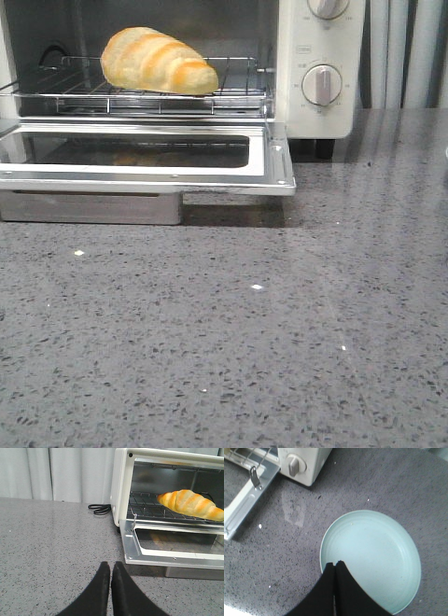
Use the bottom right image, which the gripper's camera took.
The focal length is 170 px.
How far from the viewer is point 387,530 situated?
1.230 feet

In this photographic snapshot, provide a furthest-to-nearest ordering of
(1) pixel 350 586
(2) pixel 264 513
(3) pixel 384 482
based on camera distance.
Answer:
(3) pixel 384 482 → (2) pixel 264 513 → (1) pixel 350 586

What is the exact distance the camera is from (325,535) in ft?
1.033

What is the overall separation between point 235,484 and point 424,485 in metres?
0.455

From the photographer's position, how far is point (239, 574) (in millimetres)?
284

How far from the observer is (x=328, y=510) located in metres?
0.367

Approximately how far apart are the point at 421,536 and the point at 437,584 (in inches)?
4.21

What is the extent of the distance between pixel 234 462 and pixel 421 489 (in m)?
0.439

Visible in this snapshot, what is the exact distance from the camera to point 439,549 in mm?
401

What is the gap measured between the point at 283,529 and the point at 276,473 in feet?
0.353

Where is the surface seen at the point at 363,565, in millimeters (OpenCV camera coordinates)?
(56, 74, 338)

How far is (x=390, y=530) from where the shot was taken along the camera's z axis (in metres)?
0.374

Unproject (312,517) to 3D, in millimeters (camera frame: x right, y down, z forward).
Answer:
(-47, -21, 352)

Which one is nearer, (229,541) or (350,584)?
(350,584)

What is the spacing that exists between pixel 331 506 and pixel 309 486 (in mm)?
66

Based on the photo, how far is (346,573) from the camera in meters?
0.094

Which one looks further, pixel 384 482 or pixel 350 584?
pixel 384 482

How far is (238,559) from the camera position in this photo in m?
0.293

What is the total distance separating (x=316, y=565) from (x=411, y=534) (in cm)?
22.9

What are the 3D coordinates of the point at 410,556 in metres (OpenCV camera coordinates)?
(0.156, 0.058, 0.358)

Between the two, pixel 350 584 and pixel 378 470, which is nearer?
pixel 350 584

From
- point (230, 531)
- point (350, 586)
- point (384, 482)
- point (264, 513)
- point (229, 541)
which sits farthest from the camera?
point (384, 482)

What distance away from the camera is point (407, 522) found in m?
0.408
